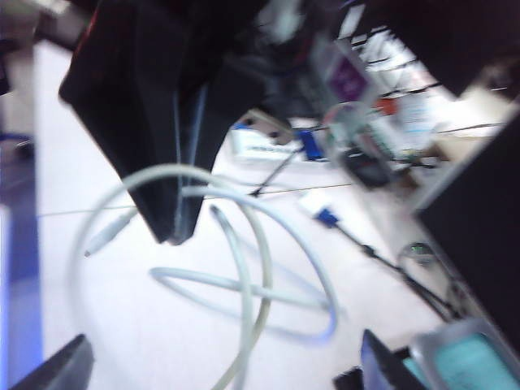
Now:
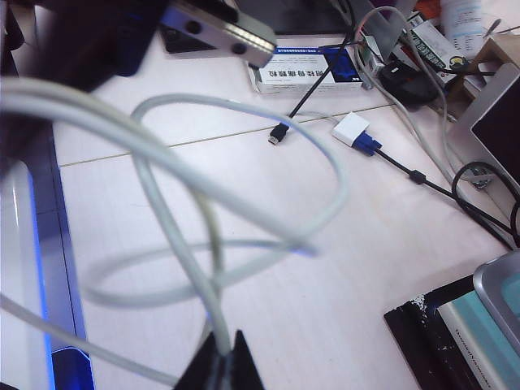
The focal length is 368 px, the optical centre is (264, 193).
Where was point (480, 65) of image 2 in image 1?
[424, 159]
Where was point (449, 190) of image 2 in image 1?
[396, 265]
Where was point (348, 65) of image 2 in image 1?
[313, 146]
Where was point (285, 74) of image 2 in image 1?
[258, 149]
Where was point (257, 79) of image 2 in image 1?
[233, 151]
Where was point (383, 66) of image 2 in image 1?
[343, 150]
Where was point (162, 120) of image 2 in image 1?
hidden
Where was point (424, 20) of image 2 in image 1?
[379, 116]
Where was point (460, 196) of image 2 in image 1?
[404, 271]
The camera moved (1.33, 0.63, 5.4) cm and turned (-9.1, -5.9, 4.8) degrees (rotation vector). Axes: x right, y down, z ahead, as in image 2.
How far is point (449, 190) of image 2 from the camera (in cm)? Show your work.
Match in image 1: (396, 265)
Lens distortion: small
With the camera's turn undone = (396, 265) rotated by (9.1, 5.9, -4.8) degrees = (441, 194)
Parallax in x = 441 − 449 = -8 px, too small to triangulate
Depth ≈ 58.7 cm
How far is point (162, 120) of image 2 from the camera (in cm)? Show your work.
Match in image 1: hidden, so can't triangulate
Depth ≈ 56.6 cm
